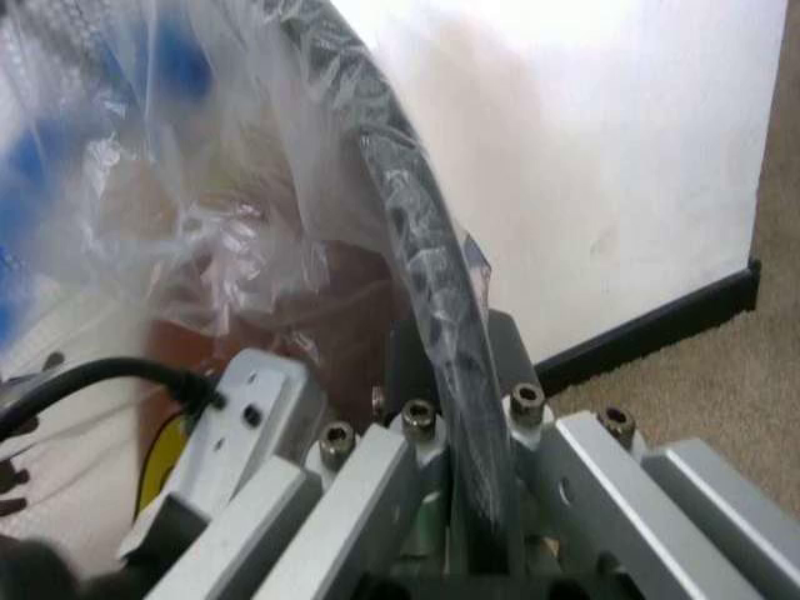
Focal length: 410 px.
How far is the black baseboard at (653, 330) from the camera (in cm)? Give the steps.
Actual size ≈ 4.3 cm
Endpoints: (646, 315), (661, 347)
Size in the image = √((661 - 646)² + (347 - 315)²) = 35 px
Depth = focal length × actual size / size in the image = 410 × 4.3 / 35 = 50.4 cm
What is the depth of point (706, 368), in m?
0.489
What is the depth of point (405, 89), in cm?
35.6
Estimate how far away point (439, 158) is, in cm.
38.6
